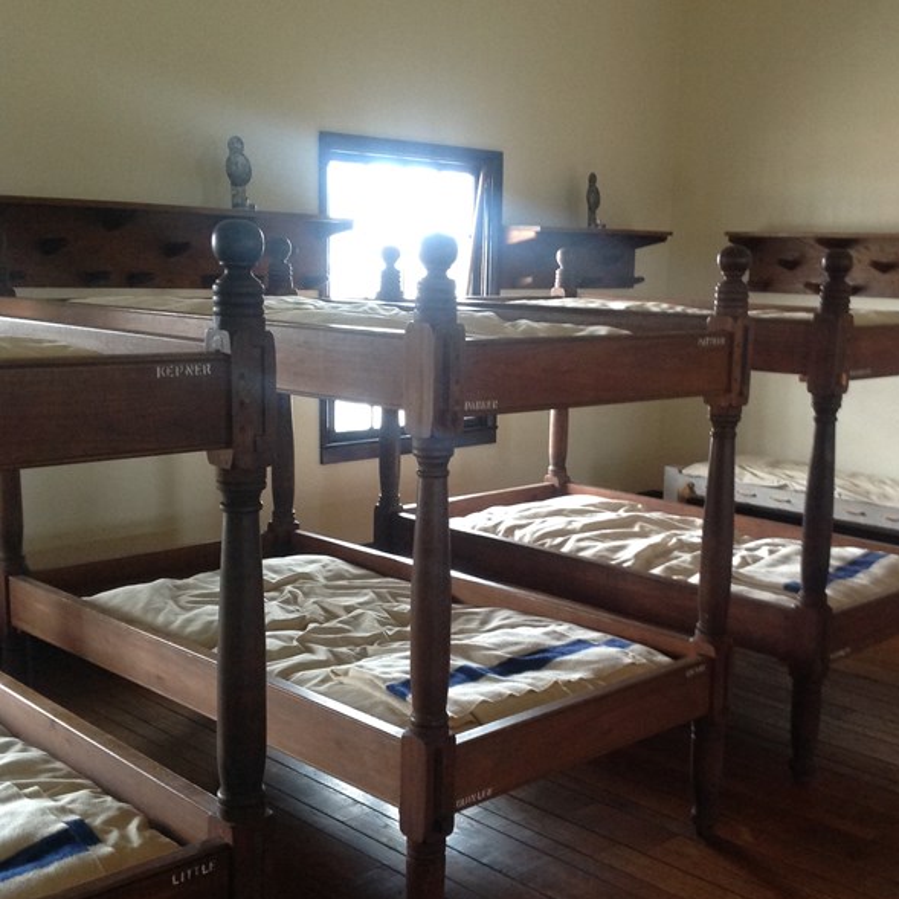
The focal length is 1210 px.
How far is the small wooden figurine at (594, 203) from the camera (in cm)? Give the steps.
Edge pixels: (592, 172), (594, 228)
Actual span ≈ 25.4 cm
Span in pixels = √((594 - 592)² + (228 - 172)²) = 56 px
Distance = focal length × actual span / span in pixels = 1210 × 25.4 / 56 = 548.8 cm
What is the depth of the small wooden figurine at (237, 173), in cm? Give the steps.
Edge pixels: (237, 136), (240, 210)
Actual span ≈ 24.9 cm
Span in pixels = √((240 - 237)² + (210 - 136)²) = 74 px
Distance = focal length × actual span / span in pixels = 1210 × 24.9 / 74 = 407.1 cm
